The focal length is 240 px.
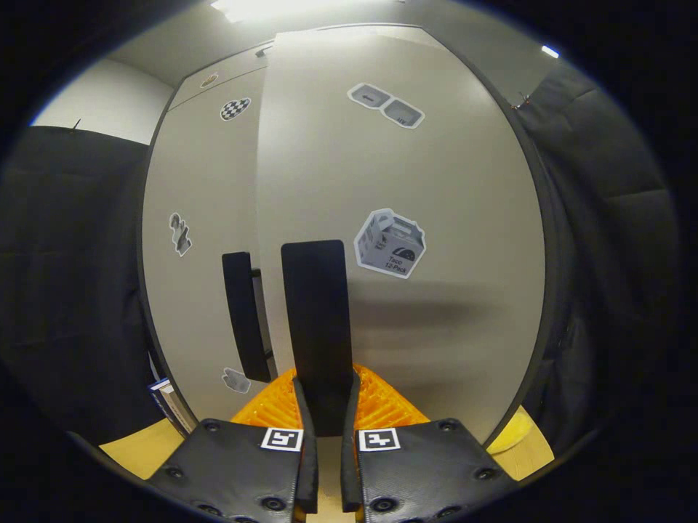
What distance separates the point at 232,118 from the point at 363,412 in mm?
356

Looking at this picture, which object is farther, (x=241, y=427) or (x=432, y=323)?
(x=432, y=323)

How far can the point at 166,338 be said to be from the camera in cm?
25.9

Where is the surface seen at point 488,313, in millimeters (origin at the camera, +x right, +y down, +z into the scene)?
(96, 39, 136)

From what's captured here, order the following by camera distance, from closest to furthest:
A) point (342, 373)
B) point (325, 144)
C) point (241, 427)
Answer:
point (241, 427) → point (342, 373) → point (325, 144)

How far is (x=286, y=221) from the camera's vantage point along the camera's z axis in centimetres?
15.1

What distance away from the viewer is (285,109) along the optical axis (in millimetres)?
148

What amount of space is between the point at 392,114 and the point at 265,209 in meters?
0.124

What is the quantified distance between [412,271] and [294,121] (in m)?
0.153

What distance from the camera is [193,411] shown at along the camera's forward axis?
26.5 cm

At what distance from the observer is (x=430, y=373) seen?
145 millimetres

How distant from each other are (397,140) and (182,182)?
0.277 meters

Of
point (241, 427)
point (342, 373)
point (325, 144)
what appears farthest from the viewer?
point (325, 144)

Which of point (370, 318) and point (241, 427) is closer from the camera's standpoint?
point (241, 427)

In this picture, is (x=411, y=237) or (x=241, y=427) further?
(x=411, y=237)

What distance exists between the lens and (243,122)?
218 mm

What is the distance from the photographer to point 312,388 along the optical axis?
10.9 cm

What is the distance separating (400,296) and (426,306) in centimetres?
1.9

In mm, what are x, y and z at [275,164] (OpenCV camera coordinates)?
(-52, -81, 150)

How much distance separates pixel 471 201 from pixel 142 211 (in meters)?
0.436

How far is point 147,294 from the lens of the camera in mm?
264

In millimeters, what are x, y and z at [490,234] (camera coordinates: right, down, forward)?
(94, -20, 133)

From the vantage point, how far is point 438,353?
143 mm
